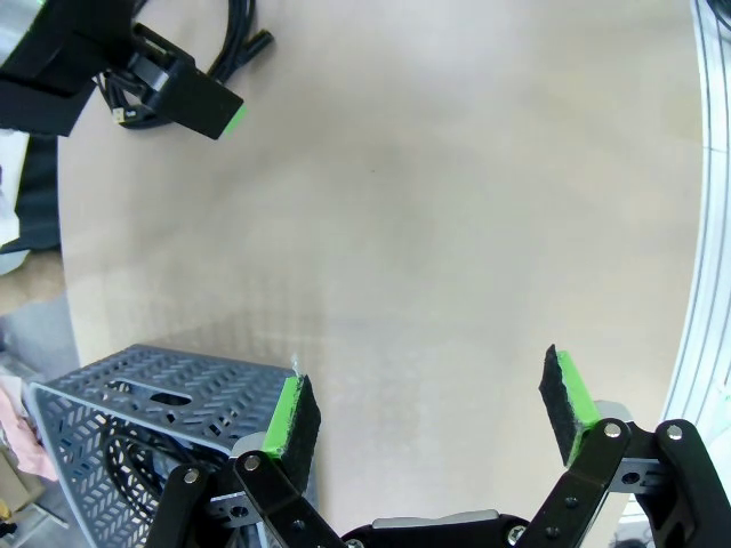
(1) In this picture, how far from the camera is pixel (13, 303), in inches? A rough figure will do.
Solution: ~16 in.
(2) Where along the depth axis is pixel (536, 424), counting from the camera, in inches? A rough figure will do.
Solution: ~12 in.
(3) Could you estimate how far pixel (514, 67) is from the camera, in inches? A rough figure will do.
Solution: ~10 in.
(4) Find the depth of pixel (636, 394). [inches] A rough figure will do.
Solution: ~11 in.
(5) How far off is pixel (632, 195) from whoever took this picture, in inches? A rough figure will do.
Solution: ~10 in.
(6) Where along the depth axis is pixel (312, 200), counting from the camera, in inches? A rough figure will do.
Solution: ~12 in.
